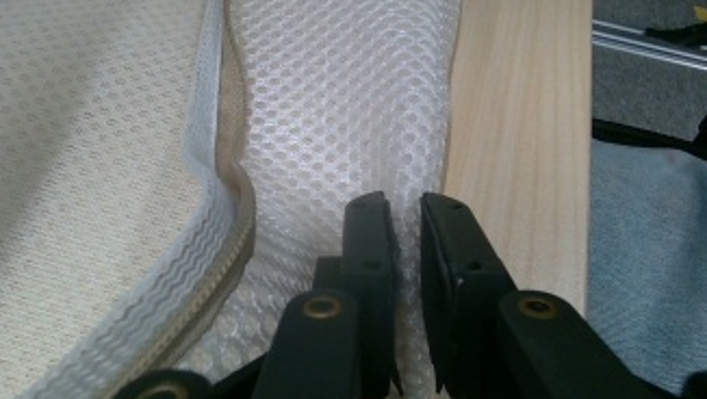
i need the depth for pixel (x=389, y=326)
(Unit: cm) Roughly is fine. Reply in plain English.
=> The camera is 7 centimetres from pixel (x=389, y=326).
Which of pixel (x=337, y=293) and pixel (x=623, y=148) is at the greater distance from the camera? Reply in plain English.
=> Pixel (x=623, y=148) is further.
Guess how far pixel (x=276, y=81) is from the lens. (Unit: cm) Roughly is fine. Reply in plain English.
=> Around 12 centimetres.
What's farther from the viewpoint: pixel (x=439, y=319) or pixel (x=124, y=100)? Reply in plain English.
=> pixel (x=124, y=100)
